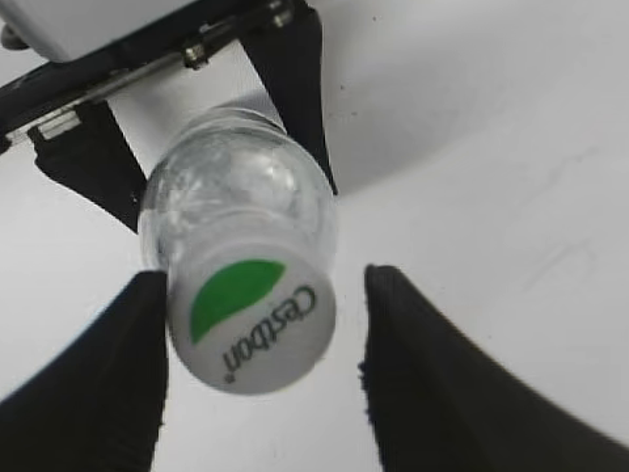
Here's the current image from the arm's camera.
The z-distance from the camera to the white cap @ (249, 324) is 11.6 centimeters.
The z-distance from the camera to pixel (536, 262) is 30.6 centimeters.
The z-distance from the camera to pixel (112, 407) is 8.2 centimeters.
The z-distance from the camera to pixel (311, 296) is 11.7 centimeters.
